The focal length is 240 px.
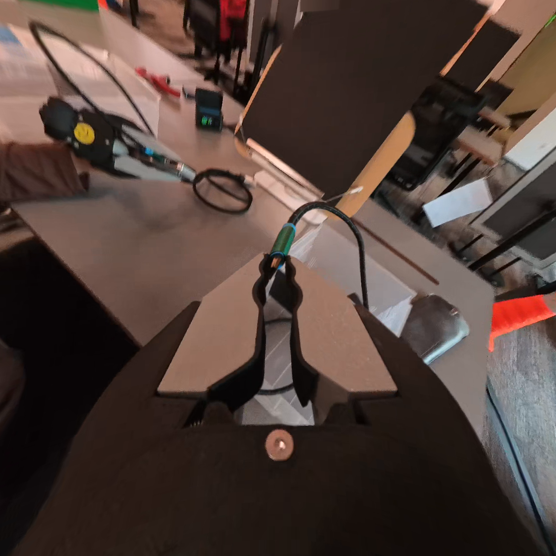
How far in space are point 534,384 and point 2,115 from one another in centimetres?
267.2

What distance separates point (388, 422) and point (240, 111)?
1032 millimetres

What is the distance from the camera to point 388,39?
464 millimetres

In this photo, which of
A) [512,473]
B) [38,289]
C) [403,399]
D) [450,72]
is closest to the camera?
[403,399]

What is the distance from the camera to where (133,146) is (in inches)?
15.93

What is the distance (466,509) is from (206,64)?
4240mm

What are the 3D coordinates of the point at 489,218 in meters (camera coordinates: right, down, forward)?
(0.656, -0.182, 0.747)

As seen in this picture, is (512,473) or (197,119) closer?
(197,119)

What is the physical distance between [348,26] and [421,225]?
2298mm

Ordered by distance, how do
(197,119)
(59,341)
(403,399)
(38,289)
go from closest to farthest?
(403,399), (59,341), (38,289), (197,119)

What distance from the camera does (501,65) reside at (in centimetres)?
437.3

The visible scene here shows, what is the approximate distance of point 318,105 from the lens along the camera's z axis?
1.620ft

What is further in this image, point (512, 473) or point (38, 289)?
point (512, 473)

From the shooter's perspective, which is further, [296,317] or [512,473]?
[512,473]

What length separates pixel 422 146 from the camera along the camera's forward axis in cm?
166.3

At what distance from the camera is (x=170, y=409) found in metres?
0.059

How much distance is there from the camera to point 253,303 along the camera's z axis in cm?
9.5

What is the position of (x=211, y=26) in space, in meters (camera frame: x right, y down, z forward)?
(-0.588, -2.214, 2.140)

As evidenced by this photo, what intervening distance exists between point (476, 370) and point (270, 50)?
115.3 centimetres

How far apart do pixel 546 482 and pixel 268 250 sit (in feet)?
6.314

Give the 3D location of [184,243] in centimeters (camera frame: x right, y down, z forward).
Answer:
(-17.8, -6.5, 46.1)

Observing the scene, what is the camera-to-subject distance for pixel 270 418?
0.334 m

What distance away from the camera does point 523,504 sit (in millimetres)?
1136
